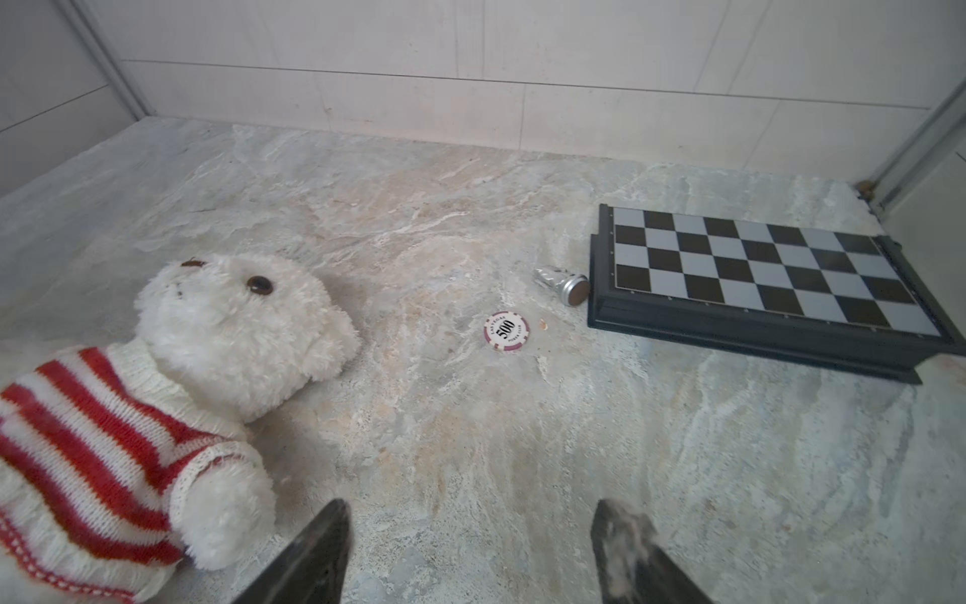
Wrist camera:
Would you mind estimating how wide the poker chip is (inches)? Number only.
1.6
how far away is the red-and-white striped sweater from the camera in this shot
(Unit: inches) Number only.
6.7
How far from the red-and-white striped sweater at (108, 441) is the poker chip at (504, 330) (inches)? Number only.
10.1
Which is nearer to us in this shot, the poker chip or the white teddy bear?
white teddy bear
